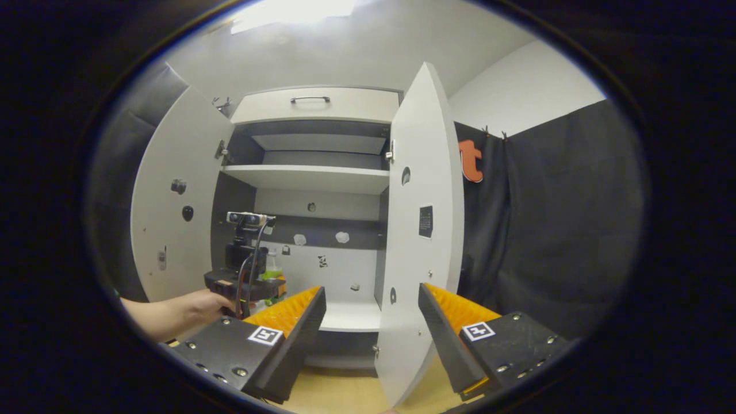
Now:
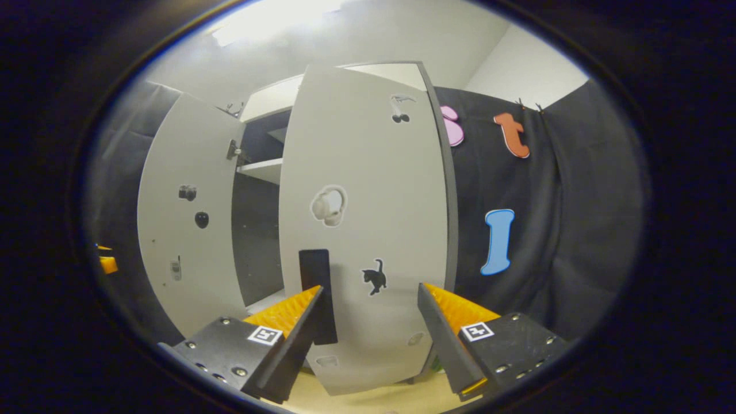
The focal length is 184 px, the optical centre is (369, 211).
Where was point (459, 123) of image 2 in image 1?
hidden
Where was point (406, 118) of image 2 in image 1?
moved
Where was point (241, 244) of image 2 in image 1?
[217, 240]
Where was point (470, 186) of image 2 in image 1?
hidden
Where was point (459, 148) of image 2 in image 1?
hidden
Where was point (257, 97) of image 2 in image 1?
[250, 101]
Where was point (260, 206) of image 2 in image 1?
[235, 205]
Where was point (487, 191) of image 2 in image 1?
hidden
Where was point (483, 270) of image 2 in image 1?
hidden
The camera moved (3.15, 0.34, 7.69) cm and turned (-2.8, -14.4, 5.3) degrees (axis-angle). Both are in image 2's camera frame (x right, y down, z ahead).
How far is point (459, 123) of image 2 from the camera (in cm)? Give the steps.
Same point in image 1: hidden, so can't triangulate
Depth by eye ~ 63.4 cm
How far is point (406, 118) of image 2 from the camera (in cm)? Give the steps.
Same point in image 1: it moved, so can't triangulate
Depth by eye ~ 26.5 cm
